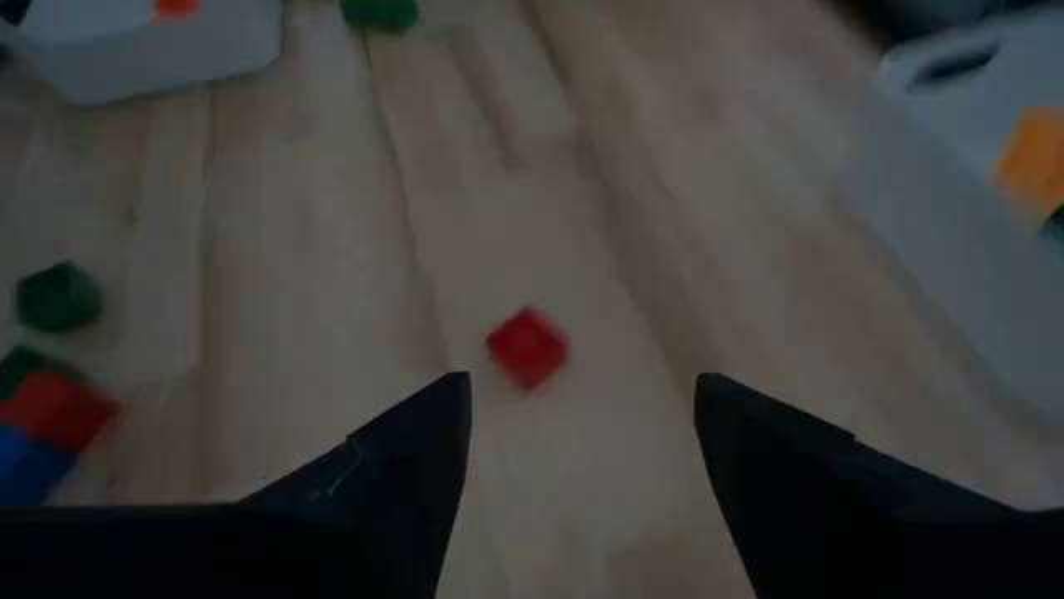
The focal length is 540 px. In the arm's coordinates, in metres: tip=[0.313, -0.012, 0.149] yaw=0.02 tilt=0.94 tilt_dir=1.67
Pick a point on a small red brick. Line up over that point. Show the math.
Small red brick: pixel (526, 343)
Going straight down, the gripper lands at: (599, 534)
Error right in the picture ~ -0.032 m
Error up in the picture ~ 0.089 m
Picture right, in the arm's axes = (cos(yaw), sin(yaw)) = (cos(0.02), sin(0.02)) = (1.000, 0.020)
Picture up, in the arm's axes = (-sin(yaw), cos(yaw)) = (-0.020, 1.000)
Move = error right * picture right + error up * picture up = -0.032 * (1.000, 0.020) + 0.089 * (-0.020, 1.000) = (-0.034, 0.088) m
Target = tip + move = (0.313, -0.012) + (-0.034, 0.088) = (0.279, 0.076) m
Distance to move = sqrt((-0.034)**2 + 0.088**2) = 0.094 m
Lined up before the move (within 0.02 m)? 0.094 >= 0.02, so no
